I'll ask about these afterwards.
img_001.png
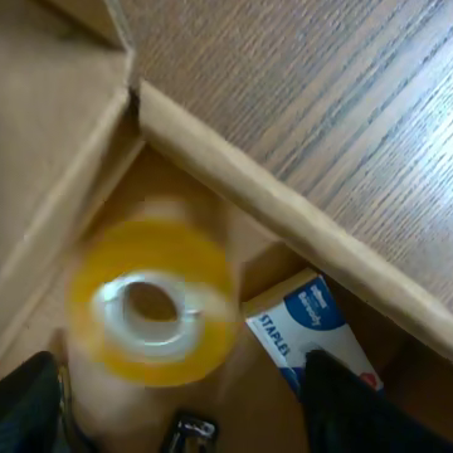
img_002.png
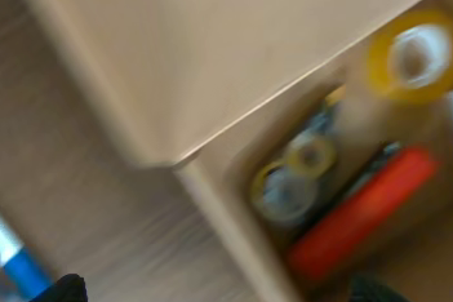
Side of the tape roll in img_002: right.
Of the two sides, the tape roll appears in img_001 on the left.
